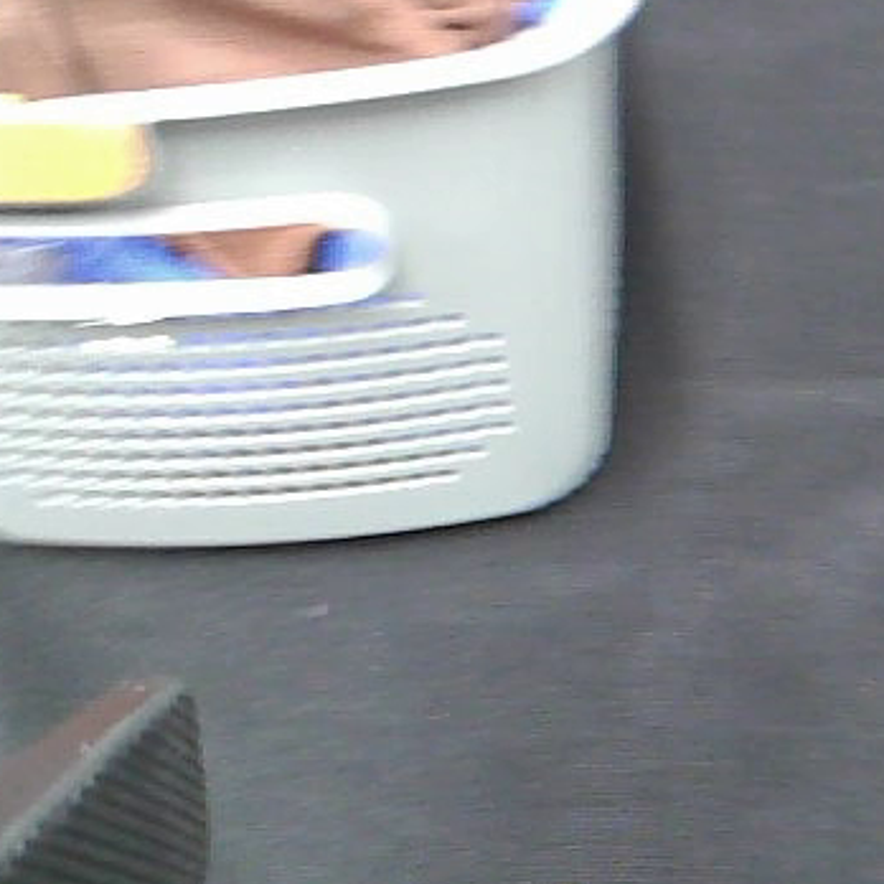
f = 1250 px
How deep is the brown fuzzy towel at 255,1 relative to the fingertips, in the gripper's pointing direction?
36.3 centimetres
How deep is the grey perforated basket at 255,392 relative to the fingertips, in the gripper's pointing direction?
25.3 centimetres
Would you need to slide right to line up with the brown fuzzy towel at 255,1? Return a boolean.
false
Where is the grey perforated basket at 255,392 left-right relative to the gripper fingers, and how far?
left by 10.7 centimetres
